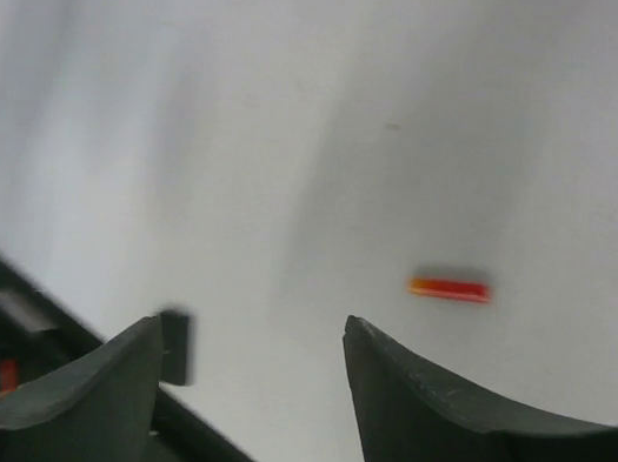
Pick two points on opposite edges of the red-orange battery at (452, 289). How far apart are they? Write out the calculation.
Actual span ≈ 4.3 cm
Edge pixels: (409, 285), (489, 294)
Span in pixels = √((489 - 409)² + (294 - 285)²) = 81 px
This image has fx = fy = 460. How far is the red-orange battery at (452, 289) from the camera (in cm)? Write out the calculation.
Distance from the camera = focal length · actual span / span in pixels = 460 · 4.3 / 81 = 24.4 cm
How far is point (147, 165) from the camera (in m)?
0.388
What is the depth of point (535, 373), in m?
0.239
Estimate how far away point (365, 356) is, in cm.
12.2
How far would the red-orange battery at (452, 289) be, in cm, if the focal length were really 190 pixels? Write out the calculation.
Distance from the camera = focal length · actual span / span in pixels = 190 · 4.3 / 81 = 10.1 cm
